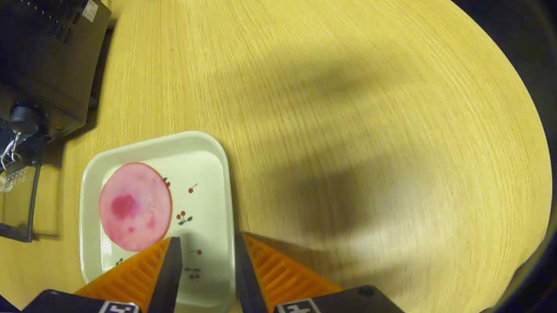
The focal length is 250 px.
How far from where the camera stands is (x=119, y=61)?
250mm

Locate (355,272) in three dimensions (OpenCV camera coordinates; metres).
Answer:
(0.055, 0.083, 0.141)

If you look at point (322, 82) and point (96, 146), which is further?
point (96, 146)

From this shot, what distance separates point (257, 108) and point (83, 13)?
0.29 meters

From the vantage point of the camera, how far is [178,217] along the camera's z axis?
0.570ft

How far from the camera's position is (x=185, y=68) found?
0.705 ft

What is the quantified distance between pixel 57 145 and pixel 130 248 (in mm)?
218

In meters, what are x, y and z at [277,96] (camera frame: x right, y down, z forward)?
(0.001, -0.051, 0.184)

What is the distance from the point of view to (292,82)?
18.5 centimetres

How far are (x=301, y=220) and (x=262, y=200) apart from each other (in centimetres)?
3.1

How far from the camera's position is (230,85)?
0.20m

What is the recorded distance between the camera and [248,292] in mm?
91

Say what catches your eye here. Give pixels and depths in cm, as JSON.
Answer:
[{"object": "black toaster oven", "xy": [24, 66], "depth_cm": 12.2}, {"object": "pale square plate", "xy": [199, 185], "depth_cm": 17.7}, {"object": "round wooden table", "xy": [338, 109], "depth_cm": 17.1}]

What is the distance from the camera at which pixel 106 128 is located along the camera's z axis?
223 mm

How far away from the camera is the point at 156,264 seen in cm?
10.6

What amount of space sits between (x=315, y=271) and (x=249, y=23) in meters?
0.24

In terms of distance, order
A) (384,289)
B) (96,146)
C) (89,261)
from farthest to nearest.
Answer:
(96,146), (89,261), (384,289)

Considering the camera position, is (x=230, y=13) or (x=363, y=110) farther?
(x=230, y=13)
